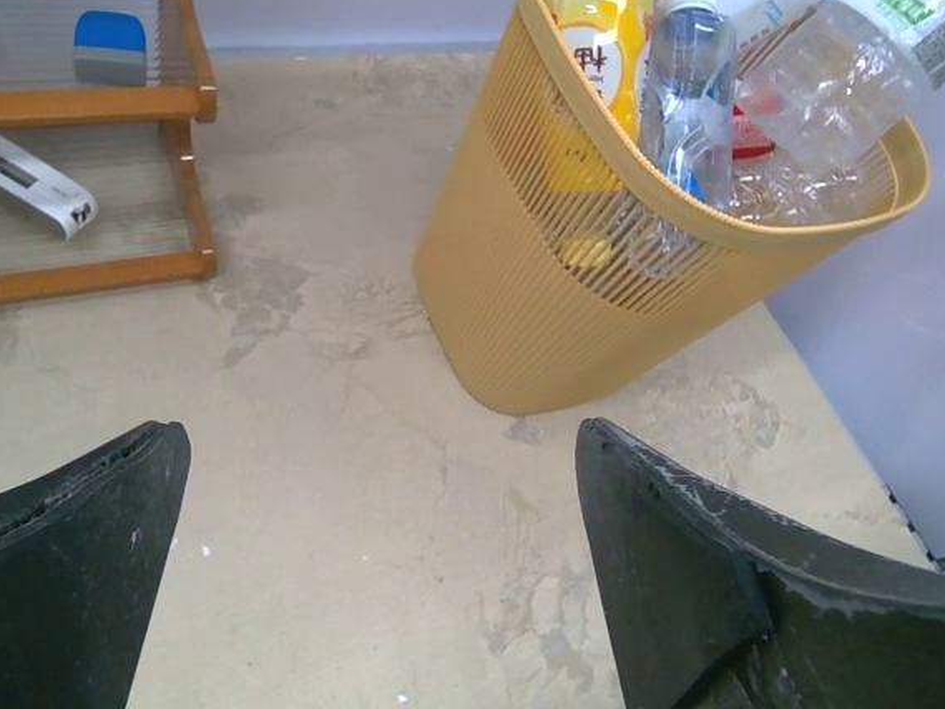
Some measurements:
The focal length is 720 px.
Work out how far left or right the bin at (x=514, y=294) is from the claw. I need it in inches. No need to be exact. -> 3 in to the right
